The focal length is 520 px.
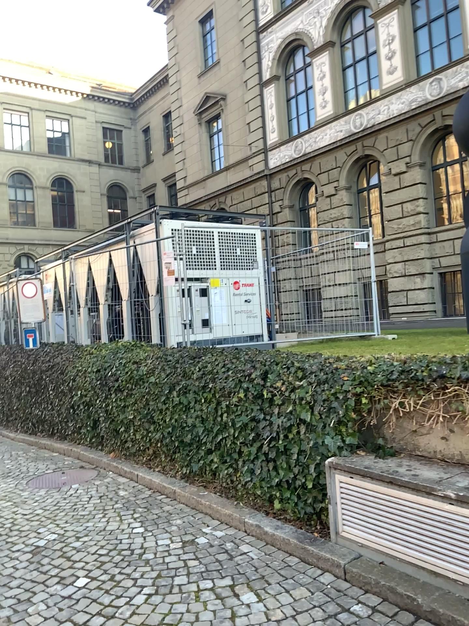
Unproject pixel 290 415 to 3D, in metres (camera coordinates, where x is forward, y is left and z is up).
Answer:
(3.82, -0.42, -0.81)

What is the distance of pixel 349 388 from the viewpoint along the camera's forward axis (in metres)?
3.48

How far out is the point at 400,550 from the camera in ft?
9.57

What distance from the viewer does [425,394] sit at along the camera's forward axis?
3143 millimetres

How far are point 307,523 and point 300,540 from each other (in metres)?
0.18

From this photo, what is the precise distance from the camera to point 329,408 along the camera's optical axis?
3.55 metres

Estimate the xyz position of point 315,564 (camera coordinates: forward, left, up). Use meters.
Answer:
(3.13, -0.49, -1.56)

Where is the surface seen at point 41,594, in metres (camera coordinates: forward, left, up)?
(3.11, 1.15, -1.72)

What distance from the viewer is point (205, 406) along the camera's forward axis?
4.70m

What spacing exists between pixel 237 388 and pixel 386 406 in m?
1.40

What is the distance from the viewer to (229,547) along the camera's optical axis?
3.47m

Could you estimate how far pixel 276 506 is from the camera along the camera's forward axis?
3787mm

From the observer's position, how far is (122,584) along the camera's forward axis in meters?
3.13

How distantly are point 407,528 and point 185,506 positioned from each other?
6.42 feet

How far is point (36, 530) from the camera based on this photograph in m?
3.99
